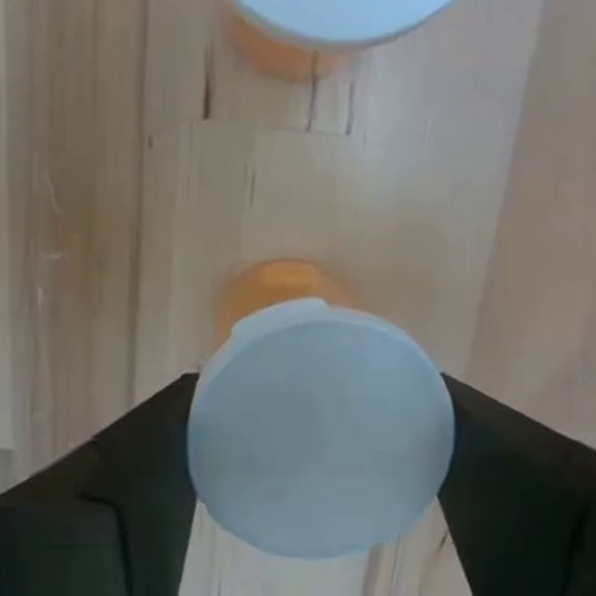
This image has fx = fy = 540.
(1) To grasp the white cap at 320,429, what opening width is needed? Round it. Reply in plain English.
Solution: Approximately 4 centimeters.
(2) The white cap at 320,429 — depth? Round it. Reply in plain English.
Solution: About 8 centimeters.
